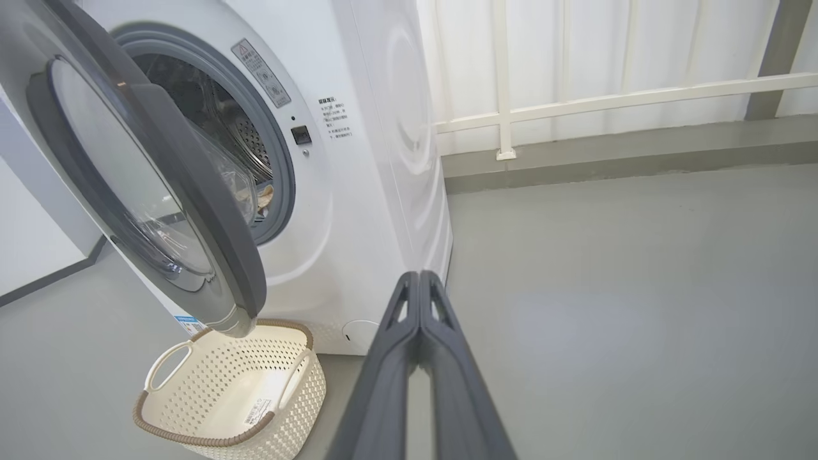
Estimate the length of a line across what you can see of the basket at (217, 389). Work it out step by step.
True size: about 30.6 cm
Edges: (143, 389), (326, 389)
Size in the image = 326 - 143 = 183 px
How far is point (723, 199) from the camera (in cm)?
77.0
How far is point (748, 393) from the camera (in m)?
0.40
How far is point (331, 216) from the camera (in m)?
0.43
